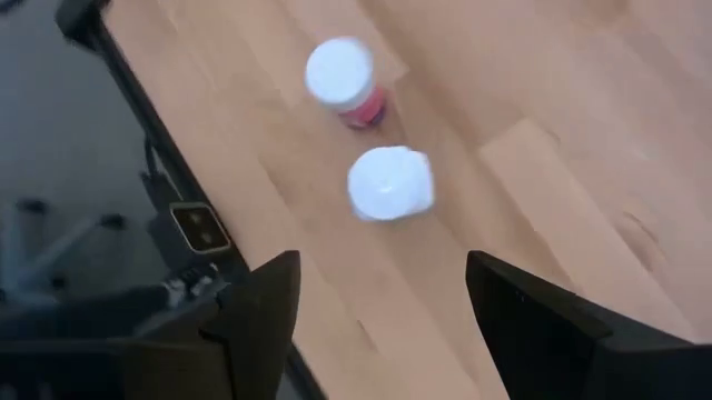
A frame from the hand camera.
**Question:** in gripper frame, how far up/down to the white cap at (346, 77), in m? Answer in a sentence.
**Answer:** The up/down move of the end effector in its own frame that lines it up with the white cap at (346, 77) is 0.051 m up.

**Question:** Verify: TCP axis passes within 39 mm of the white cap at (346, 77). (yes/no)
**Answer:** No.

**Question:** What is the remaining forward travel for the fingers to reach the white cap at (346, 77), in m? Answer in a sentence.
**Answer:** The remaining forward travel before the fingers are even with the white cap at (346, 77) is 0.122 m.

